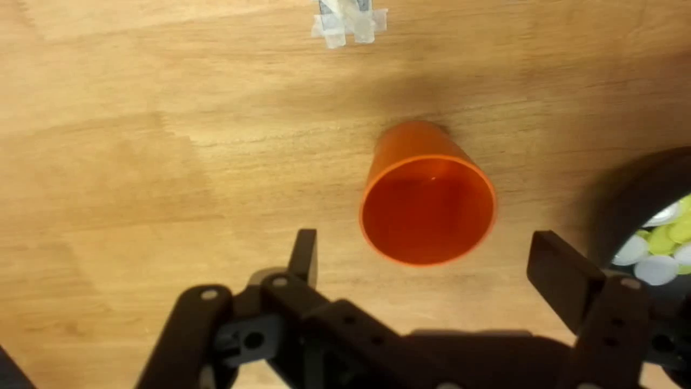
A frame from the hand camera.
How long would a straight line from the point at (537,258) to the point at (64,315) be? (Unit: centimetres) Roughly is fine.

Approximately 46cm.

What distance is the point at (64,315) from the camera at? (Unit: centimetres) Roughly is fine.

It's about 41cm away.

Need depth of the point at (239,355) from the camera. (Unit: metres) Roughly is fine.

I'd estimate 0.11m.

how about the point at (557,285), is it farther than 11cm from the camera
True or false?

True

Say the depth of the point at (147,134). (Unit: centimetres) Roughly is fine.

Roughly 30cm.

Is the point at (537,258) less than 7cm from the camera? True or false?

False

